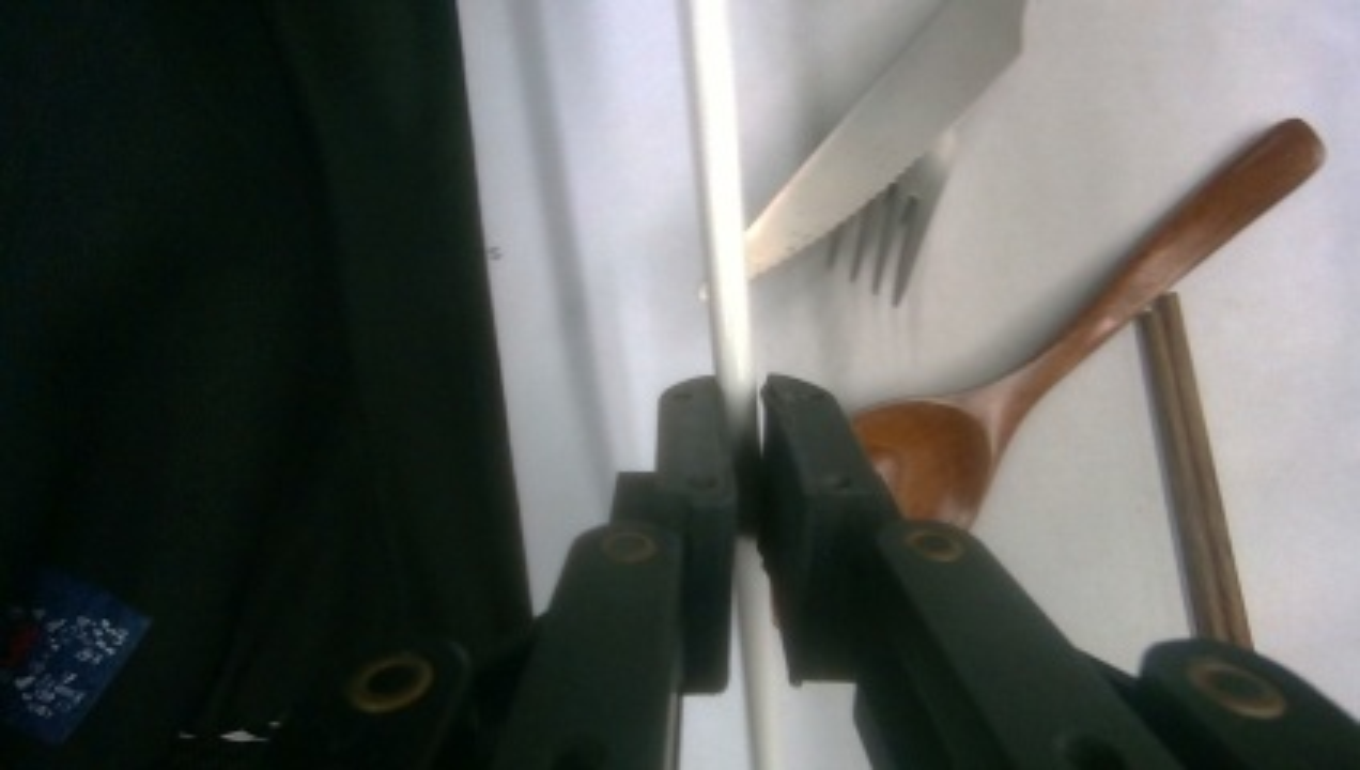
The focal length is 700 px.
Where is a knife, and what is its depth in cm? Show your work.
Location: (960, 52)
Endpoints: (853, 106), (911, 161)
Apparent span = √((911 − 853)² + (161 − 106)²) = 80 px
Physical span ≈ 1.7 cm
Distance from the camera = focal length × physical span / apparent span = 700 × 1.7 / 80 = 14.9 cm
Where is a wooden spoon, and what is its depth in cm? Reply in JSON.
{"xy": [931, 441], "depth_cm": 15.5}
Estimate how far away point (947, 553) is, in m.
0.065
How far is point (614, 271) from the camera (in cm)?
16.3
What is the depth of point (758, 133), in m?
0.167
